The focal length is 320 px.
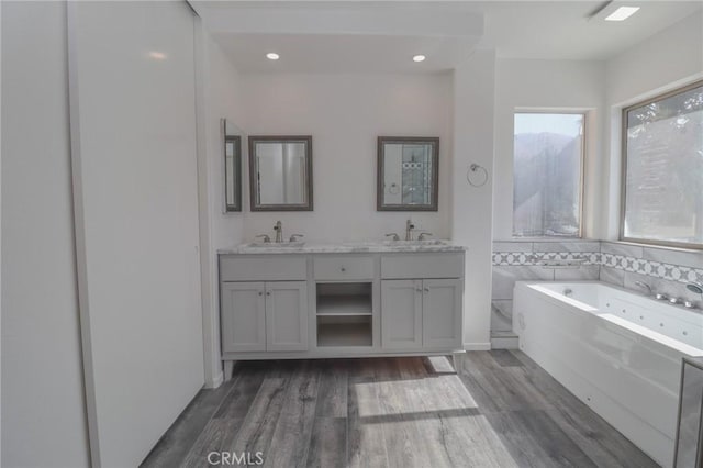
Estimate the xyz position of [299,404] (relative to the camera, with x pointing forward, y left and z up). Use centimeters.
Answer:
(200, 33, -107)

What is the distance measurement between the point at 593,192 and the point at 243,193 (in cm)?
313

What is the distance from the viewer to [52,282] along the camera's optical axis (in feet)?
3.57

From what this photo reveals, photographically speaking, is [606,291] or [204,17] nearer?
[204,17]

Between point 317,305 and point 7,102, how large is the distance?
1957 millimetres

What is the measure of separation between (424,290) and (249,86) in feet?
7.32

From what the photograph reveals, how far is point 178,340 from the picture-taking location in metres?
1.82

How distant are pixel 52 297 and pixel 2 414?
13.7 inches

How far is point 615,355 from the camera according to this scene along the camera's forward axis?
1808 millimetres

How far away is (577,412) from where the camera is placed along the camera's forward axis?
1.92 meters

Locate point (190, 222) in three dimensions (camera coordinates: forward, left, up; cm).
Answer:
(197, 99, 7)

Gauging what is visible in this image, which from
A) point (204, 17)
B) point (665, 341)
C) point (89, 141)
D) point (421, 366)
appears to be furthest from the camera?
point (421, 366)

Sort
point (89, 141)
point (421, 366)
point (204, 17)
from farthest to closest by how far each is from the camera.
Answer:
point (421, 366), point (204, 17), point (89, 141)

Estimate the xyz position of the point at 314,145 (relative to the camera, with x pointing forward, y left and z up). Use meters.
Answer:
(2.81, 0.32, 0.77)

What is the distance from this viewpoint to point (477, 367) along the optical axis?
8.15 feet

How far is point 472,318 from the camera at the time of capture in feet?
9.04

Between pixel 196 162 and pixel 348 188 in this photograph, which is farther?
pixel 348 188

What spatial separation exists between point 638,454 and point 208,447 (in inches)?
85.3

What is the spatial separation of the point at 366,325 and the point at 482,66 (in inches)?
92.7

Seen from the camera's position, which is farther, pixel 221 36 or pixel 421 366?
pixel 421 366

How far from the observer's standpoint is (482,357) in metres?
2.65

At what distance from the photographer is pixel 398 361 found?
2.57 meters

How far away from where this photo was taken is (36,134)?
1.03 metres
